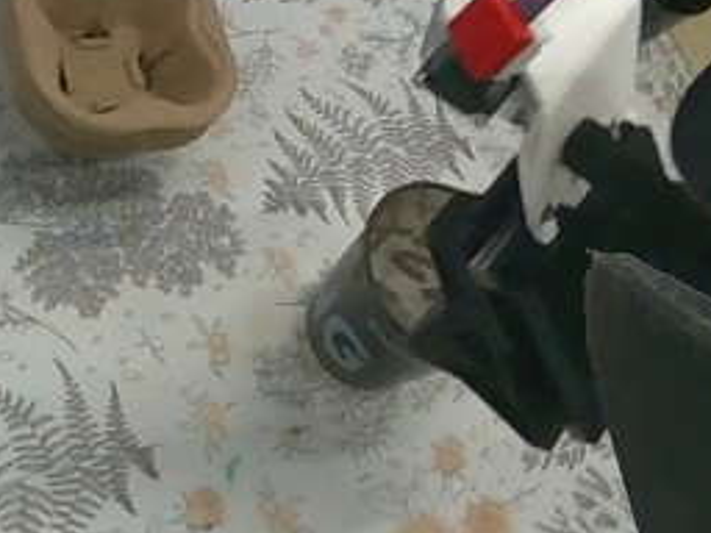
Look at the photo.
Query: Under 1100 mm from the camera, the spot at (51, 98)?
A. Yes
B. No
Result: A
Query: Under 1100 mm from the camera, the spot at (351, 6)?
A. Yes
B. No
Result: A
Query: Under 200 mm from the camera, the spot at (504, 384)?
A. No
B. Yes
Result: A
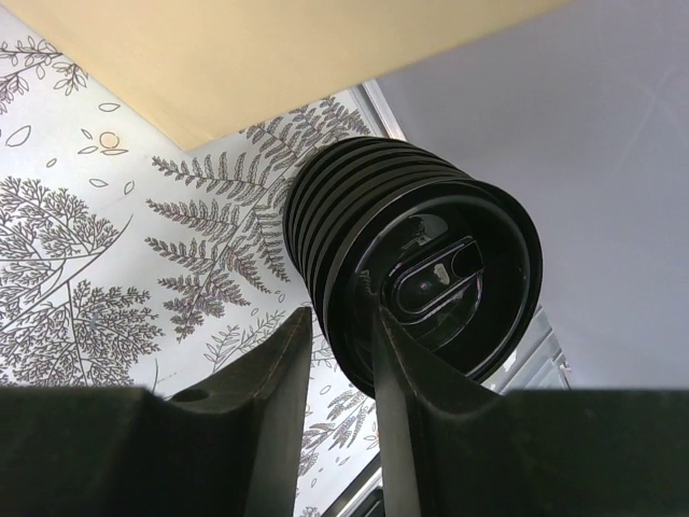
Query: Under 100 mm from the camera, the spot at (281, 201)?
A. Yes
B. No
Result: B
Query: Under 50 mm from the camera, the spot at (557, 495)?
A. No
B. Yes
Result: B
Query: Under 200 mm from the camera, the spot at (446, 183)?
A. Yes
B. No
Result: A
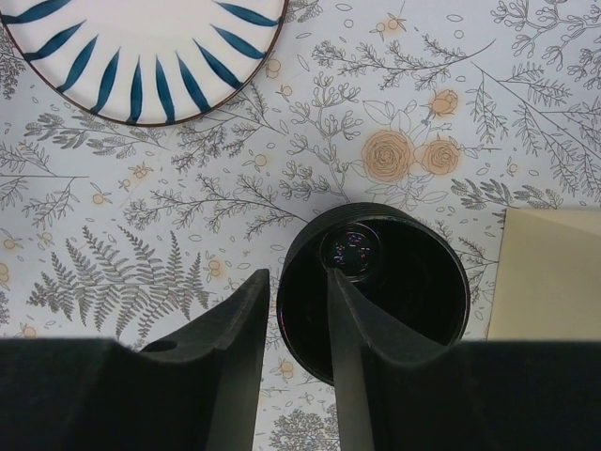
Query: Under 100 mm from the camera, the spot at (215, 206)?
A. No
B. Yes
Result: A
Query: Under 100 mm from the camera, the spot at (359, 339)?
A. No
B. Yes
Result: B
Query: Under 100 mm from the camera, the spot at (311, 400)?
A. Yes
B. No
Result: B
